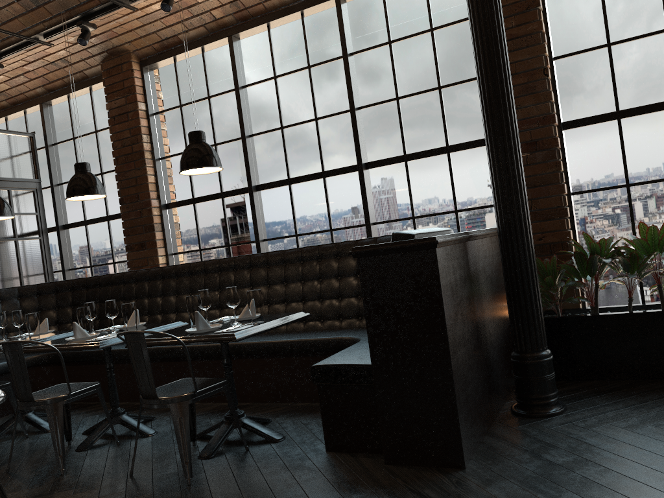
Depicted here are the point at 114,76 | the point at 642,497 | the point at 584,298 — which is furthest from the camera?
the point at 114,76

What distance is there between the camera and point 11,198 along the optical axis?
6783 mm

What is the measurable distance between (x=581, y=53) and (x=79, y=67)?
531cm

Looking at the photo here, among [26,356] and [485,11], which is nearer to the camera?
[485,11]

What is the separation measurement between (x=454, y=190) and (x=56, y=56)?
183 inches

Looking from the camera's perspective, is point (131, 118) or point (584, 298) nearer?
point (584, 298)

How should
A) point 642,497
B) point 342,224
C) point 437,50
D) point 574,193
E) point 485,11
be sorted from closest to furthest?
point 642,497 → point 485,11 → point 574,193 → point 437,50 → point 342,224

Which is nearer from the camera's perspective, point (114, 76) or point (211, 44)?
point (211, 44)

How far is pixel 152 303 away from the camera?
19.0ft

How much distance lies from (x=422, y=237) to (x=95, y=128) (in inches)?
203

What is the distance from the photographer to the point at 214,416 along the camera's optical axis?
14.5ft

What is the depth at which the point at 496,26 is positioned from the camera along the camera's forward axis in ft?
11.4

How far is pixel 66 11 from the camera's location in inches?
199

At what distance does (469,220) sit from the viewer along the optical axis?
4917 mm

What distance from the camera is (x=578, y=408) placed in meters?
3.49

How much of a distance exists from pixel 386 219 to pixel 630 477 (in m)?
3.14

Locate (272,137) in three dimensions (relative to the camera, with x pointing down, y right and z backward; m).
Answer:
(-1.11, -0.60, -5.76)

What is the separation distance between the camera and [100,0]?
4.88 metres

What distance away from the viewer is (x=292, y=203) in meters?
5.68

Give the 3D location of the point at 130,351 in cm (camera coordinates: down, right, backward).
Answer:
(58, -114, -325)

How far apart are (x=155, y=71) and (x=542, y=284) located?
4.70 m

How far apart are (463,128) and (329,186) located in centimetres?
137

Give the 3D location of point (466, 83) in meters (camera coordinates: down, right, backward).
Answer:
(-1.40, 1.14, -4.86)
